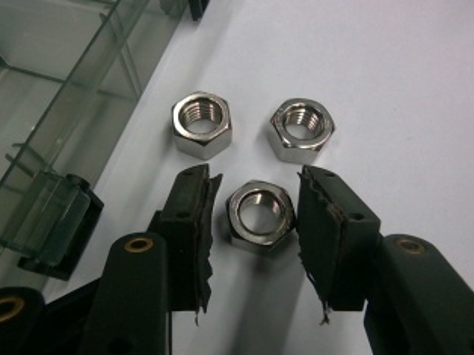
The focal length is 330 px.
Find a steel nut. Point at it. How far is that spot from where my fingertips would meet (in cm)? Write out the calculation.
Where the fingertips would meet: pixel (252, 203), depth ≈ 11.4 cm
Steel nut: pixel (258, 237), depth ≈ 9.9 cm
Forward = object depth - fingertip depth = 9.9 - 11.4 = -1.5 cm
Right of the fingertips ≈ 0.1 cm
Down from the fingertips ≈ 1.0 cm
Straight-line distance = sqrt(forward^2 + right^2 + down^2) = sqrt((-1.5)^2 + 0.1^2 + 1.0^2) = 1.8 cm
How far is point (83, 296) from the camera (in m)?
0.062
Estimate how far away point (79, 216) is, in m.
0.091
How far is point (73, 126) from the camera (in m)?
0.093
